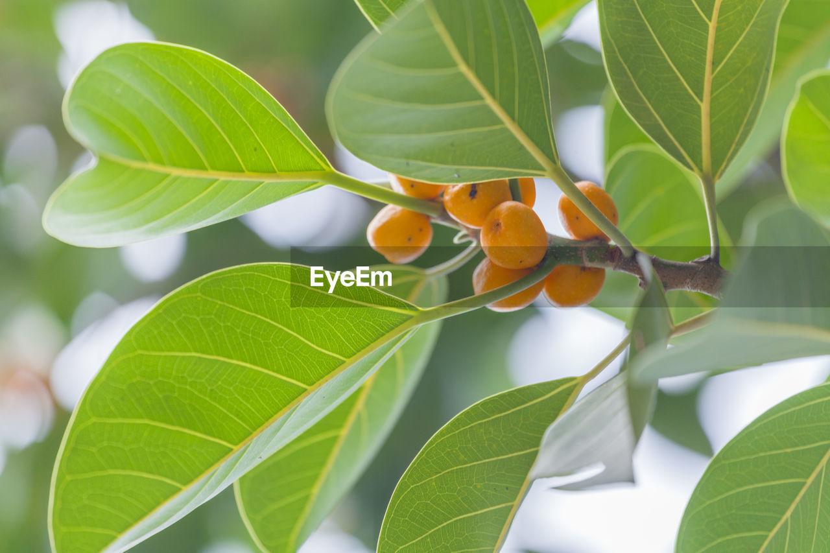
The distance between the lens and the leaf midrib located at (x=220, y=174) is 13.9 centimeters.
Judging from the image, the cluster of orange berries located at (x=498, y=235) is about 3.8 centimeters long.
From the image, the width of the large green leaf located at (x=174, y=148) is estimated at 3.0 centimeters.
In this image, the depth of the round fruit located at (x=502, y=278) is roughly 14.0 centimeters.
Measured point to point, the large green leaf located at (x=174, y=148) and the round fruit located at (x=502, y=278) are 5.7 centimeters apart.
